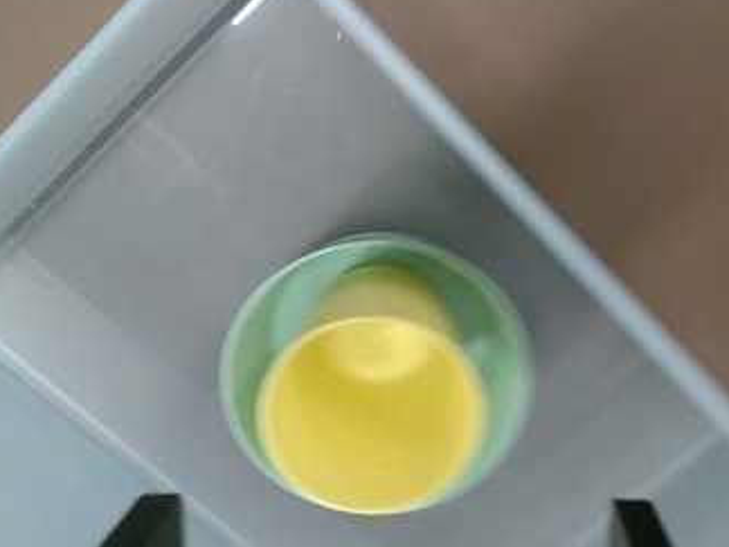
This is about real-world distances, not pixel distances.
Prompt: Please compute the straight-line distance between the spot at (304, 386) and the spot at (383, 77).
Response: Around 4.9 inches

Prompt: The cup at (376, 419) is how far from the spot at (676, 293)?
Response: Around 5.7 inches

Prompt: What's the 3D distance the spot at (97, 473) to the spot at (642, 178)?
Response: Around 10.6 inches

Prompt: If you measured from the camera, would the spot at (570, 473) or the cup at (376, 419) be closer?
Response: The cup at (376, 419)

